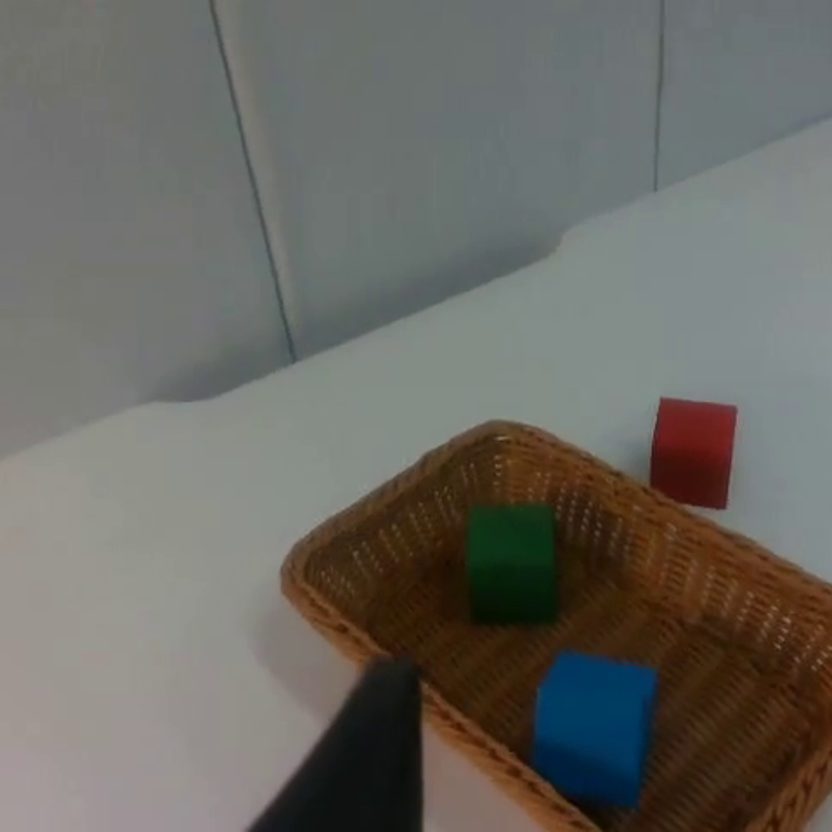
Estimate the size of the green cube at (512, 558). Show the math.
Actual span ~ 6.7 cm
Edges: (512, 505), (512, 623)
Span in pixels = 623 - 505 = 118 px
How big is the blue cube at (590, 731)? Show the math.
Actual span ~ 6.5 cm
Edges: (580, 798), (603, 659)
Span in pixels = sqrt((603 - 580)**2 + (798 - 659)**2) = 141 px
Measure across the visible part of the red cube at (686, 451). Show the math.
Actual span ~ 4.9 cm
Edges: (651, 448), (732, 457)
Span in pixels = sqrt((732 - 651)**2 + (457 - 448)**2) = 81 px
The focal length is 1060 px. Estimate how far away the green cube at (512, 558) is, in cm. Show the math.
Depth = focal length * actual span / span in pixels = 1060 * 6.7 / 118 = 60.2 cm
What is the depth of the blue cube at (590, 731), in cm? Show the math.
Depth = focal length * actual span / span in pixels = 1060 * 6.5 / 141 = 48.9 cm
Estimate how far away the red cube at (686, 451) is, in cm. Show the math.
Depth = focal length * actual span / span in pixels = 1060 * 4.9 / 81 = 64.1 cm
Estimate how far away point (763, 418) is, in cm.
76.2
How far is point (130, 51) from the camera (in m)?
0.69
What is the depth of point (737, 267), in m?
0.93
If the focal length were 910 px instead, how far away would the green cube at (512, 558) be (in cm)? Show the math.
Depth = focal length * actual span / span in pixels = 910 * 6.7 / 118 = 51.7 cm
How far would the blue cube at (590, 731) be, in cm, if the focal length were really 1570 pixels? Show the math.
Depth = focal length * actual span / span in pixels = 1570 * 6.5 / 141 = 72.4 cm
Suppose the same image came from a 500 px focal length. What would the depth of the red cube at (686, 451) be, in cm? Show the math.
Depth = focal length * actual span / span in pixels = 500 * 4.9 / 81 = 30.2 cm
